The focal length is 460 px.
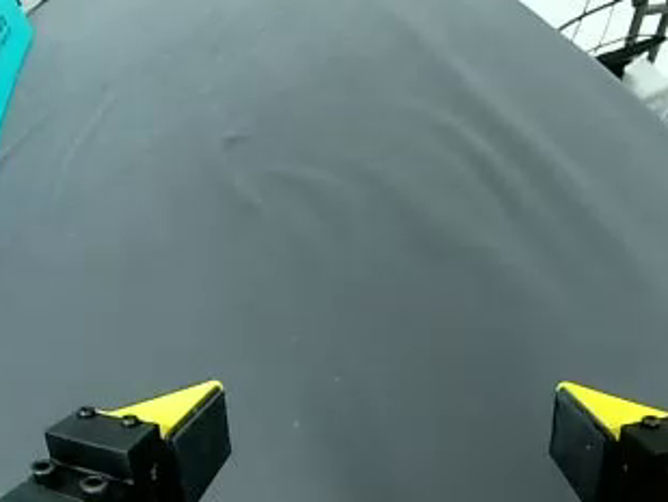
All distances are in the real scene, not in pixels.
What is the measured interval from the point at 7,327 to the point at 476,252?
1.325 ft

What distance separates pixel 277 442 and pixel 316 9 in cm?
46.1

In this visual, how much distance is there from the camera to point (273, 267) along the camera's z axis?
31.9 cm

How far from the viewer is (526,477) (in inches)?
8.69

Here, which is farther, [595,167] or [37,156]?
[37,156]

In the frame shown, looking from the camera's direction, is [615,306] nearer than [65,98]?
Yes

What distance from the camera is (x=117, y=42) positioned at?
54.8 cm

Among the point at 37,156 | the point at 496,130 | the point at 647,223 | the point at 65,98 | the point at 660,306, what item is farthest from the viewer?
the point at 65,98

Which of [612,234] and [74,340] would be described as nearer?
[612,234]

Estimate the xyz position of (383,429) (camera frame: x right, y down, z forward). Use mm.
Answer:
(27, 104, 252)

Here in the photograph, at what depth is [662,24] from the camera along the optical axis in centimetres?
98.3

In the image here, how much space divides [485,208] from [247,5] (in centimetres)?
42.0

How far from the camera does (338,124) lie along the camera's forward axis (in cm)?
37.9

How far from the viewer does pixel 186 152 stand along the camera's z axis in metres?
0.396

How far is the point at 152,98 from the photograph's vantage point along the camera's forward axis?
0.452 meters

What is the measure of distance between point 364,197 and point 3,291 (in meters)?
0.355

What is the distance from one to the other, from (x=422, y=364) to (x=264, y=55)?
1.172 feet

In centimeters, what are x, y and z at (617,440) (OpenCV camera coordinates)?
(5.4, 3.9, 7.2)

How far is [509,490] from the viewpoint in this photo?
21.9 cm

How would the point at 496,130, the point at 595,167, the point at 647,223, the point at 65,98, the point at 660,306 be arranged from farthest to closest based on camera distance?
the point at 65,98 > the point at 496,130 > the point at 595,167 > the point at 647,223 > the point at 660,306

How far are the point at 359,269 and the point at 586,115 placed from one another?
0.791 ft

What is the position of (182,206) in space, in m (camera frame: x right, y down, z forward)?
(-0.126, -0.035, 0.363)

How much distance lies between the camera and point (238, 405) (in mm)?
273
